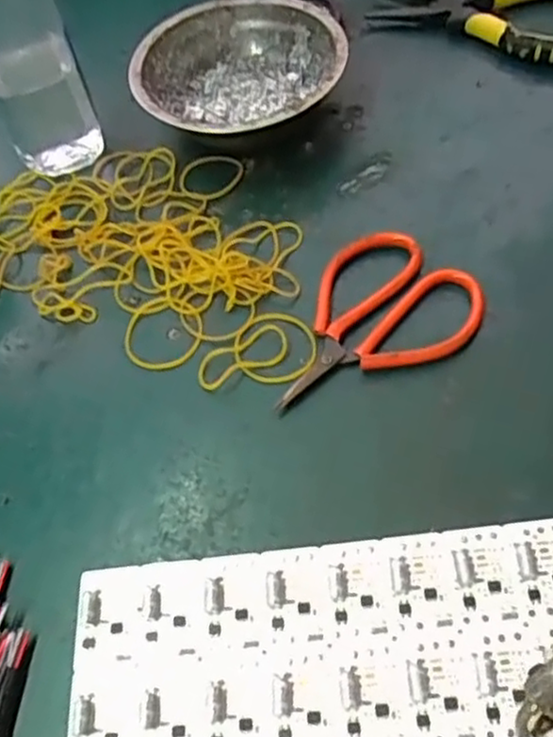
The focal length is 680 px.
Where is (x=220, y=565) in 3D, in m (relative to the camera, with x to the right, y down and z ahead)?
(-0.023, 0.083, 0.288)

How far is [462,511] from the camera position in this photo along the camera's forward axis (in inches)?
11.35

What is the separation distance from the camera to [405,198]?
1.279ft

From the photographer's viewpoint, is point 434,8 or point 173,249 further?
point 434,8

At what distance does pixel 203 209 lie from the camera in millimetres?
402

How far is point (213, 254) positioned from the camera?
380 mm

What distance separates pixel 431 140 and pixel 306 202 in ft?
0.29

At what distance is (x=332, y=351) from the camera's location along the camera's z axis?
13.22 inches

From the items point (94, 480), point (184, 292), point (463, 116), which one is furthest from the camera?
point (463, 116)

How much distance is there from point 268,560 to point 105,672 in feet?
0.25

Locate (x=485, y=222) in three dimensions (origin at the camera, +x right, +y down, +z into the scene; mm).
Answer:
(114, -79, 370)

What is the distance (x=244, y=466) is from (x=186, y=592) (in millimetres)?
61

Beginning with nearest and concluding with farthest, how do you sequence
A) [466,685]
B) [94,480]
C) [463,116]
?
[466,685] → [94,480] → [463,116]

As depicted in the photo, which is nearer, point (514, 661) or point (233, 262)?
point (514, 661)

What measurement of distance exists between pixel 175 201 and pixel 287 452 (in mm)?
179

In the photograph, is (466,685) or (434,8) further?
(434,8)

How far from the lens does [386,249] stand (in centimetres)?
37.1

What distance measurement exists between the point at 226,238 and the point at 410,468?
163mm

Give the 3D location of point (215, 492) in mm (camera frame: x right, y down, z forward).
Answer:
(-28, 56, 309)

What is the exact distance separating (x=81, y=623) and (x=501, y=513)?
18.1cm

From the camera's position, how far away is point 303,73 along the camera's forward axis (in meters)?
0.44

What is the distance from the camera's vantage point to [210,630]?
0.27 metres

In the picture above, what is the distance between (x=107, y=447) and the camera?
326 mm
